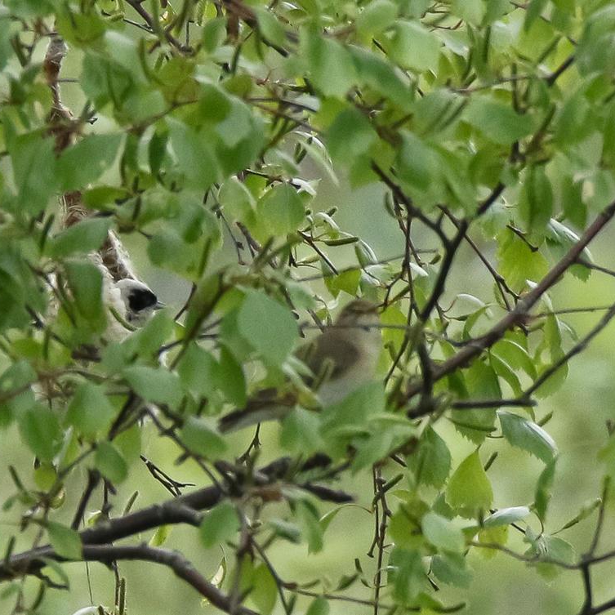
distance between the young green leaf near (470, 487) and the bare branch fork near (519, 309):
5.4in.
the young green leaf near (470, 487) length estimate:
1.5in.
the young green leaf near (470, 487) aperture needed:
1.0in.
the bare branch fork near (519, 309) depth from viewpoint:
37.8in.
